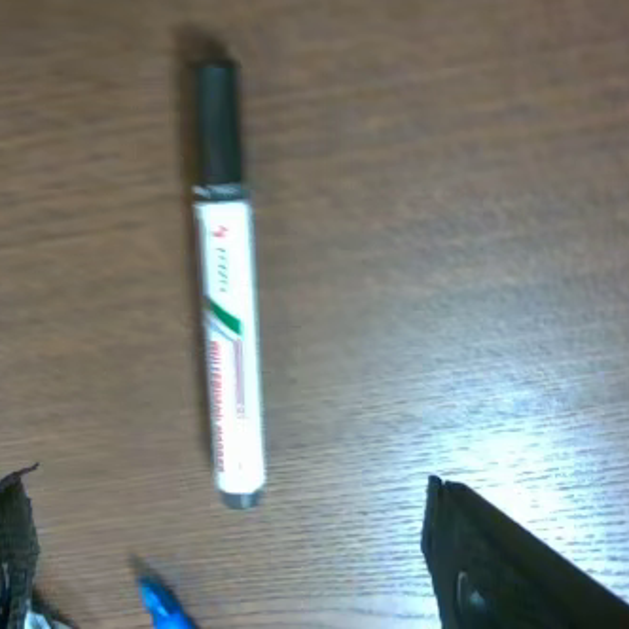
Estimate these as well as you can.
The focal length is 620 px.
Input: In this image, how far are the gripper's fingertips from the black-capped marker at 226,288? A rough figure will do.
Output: 9 cm.
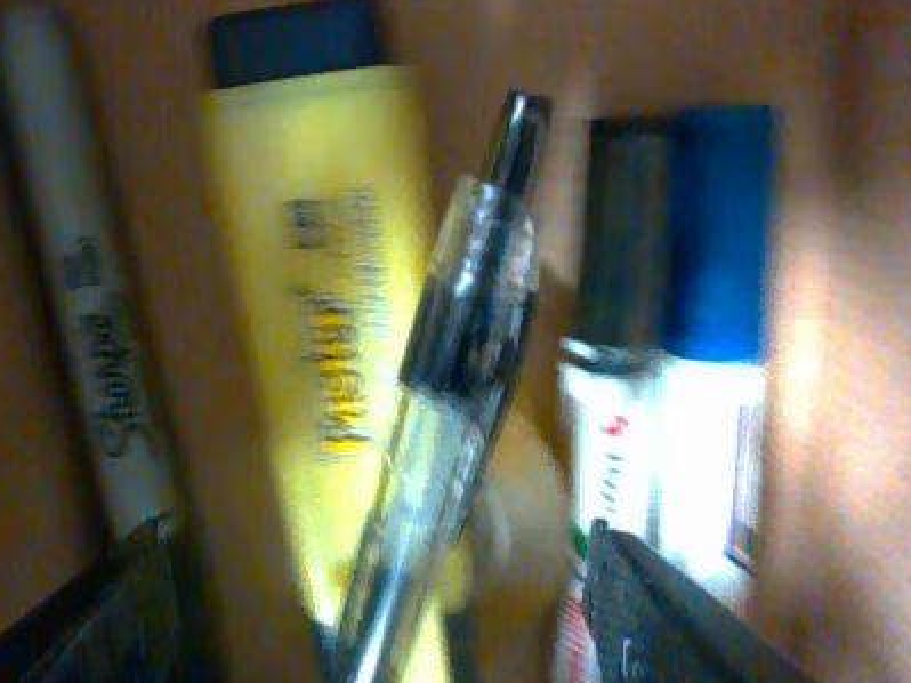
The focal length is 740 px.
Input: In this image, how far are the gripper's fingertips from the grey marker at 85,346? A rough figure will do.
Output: 6 cm.
